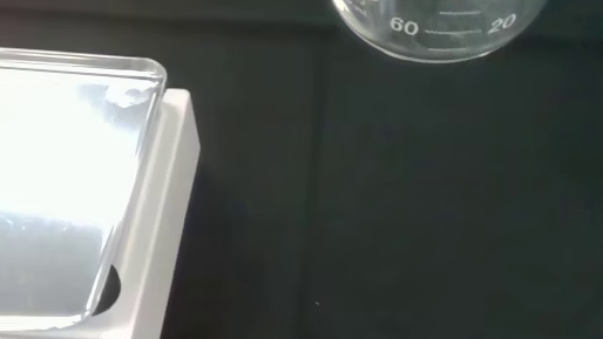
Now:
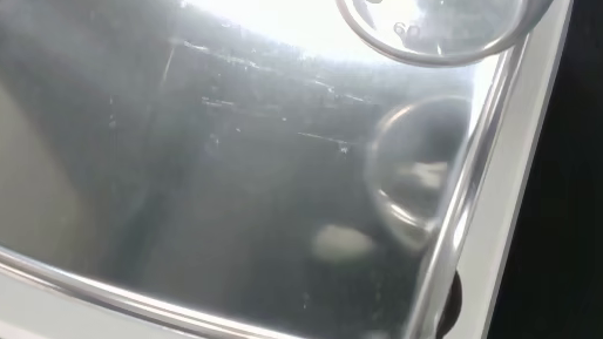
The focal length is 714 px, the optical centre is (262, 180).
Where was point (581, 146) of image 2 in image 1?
[210, 210]
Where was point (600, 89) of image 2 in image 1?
[218, 176]
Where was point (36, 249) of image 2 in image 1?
out of view
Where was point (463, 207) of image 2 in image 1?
[121, 238]
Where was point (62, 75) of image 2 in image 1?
out of view
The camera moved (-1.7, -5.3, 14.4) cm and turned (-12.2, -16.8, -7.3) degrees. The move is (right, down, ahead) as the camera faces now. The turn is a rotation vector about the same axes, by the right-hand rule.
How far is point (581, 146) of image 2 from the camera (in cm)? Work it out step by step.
Match in image 1: (210, 210)
Lens distortion: small
With the camera's turn undone = (210, 210) rotated by (12.2, 16.8, 7.3) degrees = (430, 62)
Parallax in x = 430 - 581 = -151 px
Pixels from centre = 430 - 262 = 168 px
Depth = (focal length * move right - pixels from centre * move ahead) / parallax = (714 * (-1.7) - 168 * 14.4) / (-151) = (-1213.8 - 2419.2) / (-151) = -3633 / (-151) = 24.1 cm
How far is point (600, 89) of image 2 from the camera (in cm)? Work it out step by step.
Match in image 1: (218, 176)
Lens distortion: small
With the camera's turn undone = (218, 176) rotated by (12.2, 16.8, 7.3) degrees = (443, 27)
Parallax in x = 443 - 600 = -157 px
Pixels from centre = 443 - 262 = 181 px
Depth = (focal length * move right - pixels from centre * move ahead) / parallax = (714 * (-1.7) - 181 * 14.4) / (-157) = (-1213.8 - 2606.4) / (-157) = -3820.2 / (-157) = 24.3 cm
